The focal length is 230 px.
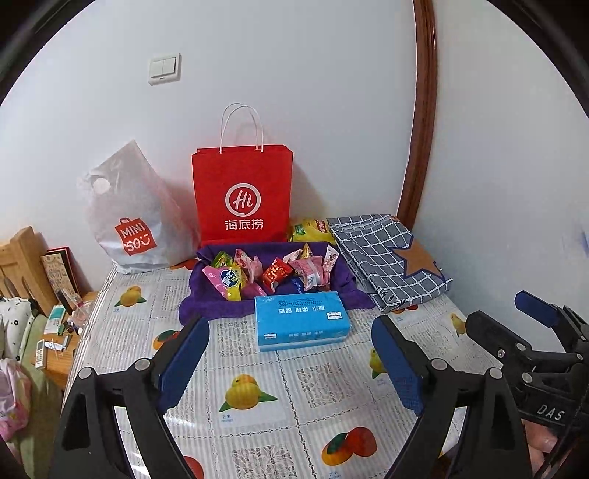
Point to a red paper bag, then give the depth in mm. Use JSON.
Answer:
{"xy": [243, 199], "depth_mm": 514}

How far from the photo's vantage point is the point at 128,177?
1.138ft

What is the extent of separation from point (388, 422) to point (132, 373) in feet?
1.156

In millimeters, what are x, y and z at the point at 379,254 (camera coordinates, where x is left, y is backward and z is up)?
(-246, -592, 4)

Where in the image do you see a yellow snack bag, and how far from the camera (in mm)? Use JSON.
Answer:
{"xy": [309, 228], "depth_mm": 645}

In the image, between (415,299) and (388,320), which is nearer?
(388,320)

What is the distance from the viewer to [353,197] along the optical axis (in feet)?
2.362

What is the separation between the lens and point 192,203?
0.599 m

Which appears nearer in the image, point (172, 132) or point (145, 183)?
point (145, 183)

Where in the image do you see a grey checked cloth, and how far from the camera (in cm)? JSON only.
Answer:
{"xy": [387, 258], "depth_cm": 58.4}

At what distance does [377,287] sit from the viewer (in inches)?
18.03

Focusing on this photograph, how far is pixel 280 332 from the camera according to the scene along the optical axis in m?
0.337

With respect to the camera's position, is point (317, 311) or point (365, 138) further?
point (365, 138)

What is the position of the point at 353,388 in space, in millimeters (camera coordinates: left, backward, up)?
(-101, -305, -210)

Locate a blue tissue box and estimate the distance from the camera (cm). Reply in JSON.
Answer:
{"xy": [300, 321], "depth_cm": 35.3}

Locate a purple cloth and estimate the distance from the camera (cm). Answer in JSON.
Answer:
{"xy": [206, 306], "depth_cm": 39.6}

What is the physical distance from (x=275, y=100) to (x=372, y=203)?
0.473 metres

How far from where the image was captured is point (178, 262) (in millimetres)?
539

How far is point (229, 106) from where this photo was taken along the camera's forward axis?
18.93 inches

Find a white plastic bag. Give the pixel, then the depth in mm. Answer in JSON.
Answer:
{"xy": [129, 221], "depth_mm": 411}

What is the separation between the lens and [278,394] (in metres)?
0.298

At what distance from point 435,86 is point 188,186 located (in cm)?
86.1

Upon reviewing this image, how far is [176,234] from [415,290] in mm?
591
